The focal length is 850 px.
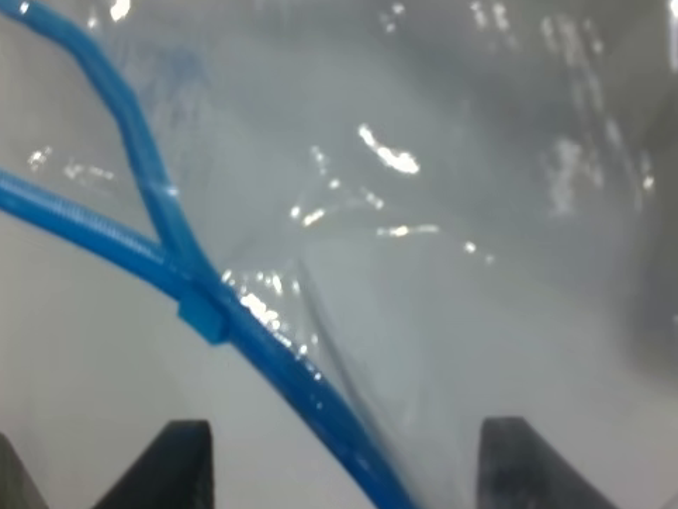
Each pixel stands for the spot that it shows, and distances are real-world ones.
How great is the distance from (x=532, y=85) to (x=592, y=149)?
0.055ft

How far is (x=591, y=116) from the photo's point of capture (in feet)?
0.465

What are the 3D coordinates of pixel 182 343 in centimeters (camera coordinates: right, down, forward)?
(-4.8, 2.8, 26.3)

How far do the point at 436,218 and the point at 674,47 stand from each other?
58 mm

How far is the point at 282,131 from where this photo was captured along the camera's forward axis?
0.205 metres

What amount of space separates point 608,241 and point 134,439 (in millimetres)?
209

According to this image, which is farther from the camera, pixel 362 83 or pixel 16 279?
pixel 16 279

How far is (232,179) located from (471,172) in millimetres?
79

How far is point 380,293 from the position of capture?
184 millimetres

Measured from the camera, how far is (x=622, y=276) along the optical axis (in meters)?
0.139

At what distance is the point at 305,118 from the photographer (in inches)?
7.92

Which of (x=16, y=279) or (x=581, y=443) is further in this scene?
(x=16, y=279)

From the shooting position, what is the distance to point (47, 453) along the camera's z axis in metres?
0.374

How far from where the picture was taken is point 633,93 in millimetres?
135

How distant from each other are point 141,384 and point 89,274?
49mm

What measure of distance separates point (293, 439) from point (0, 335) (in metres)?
0.235

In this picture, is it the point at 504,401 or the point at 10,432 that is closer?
the point at 504,401

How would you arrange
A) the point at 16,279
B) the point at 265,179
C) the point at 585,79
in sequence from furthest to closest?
the point at 16,279
the point at 265,179
the point at 585,79

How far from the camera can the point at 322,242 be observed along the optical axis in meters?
0.195

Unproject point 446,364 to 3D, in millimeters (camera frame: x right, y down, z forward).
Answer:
(22, 23, 175)

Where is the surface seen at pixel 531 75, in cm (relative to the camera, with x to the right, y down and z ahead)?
(3.3, -3.1, 15.0)

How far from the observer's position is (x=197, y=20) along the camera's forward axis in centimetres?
23.0

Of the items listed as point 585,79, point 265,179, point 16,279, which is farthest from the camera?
point 16,279
